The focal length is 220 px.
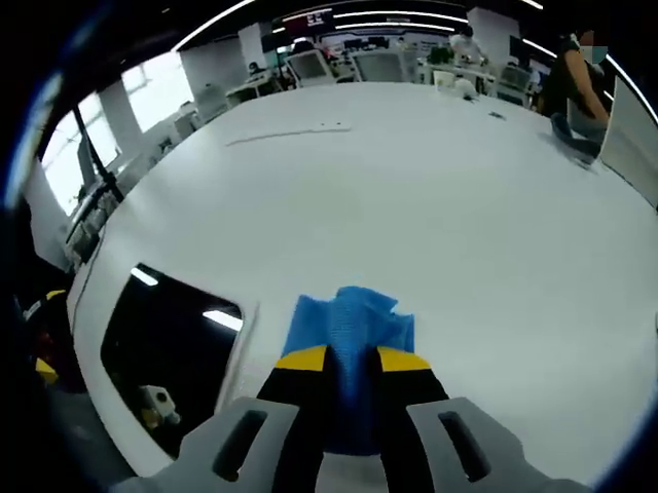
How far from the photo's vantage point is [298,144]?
324 mm

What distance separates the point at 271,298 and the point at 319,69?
6.827 feet

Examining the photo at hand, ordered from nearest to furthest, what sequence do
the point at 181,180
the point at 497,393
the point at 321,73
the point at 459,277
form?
the point at 497,393 → the point at 459,277 → the point at 181,180 → the point at 321,73

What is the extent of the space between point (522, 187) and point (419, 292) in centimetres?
22.3

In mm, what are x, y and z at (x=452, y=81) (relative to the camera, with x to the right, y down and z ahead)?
(366, -561, 474)

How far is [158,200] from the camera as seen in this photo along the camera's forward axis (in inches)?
12.32

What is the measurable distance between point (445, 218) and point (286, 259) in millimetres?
147

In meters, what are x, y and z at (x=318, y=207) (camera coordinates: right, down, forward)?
(-0.023, -0.044, 0.211)

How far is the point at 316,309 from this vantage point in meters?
0.13

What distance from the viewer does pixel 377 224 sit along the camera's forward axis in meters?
0.19

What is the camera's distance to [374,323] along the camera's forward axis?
4.49 inches

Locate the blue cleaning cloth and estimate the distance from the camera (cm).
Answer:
(348,327), 10.8 cm

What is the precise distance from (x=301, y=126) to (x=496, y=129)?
16.42 inches

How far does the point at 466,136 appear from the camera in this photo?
0.29 metres

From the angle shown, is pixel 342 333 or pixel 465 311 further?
pixel 465 311

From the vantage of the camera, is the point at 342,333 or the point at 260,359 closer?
the point at 342,333

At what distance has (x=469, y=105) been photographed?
0.44 meters

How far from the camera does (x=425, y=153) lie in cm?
25.9
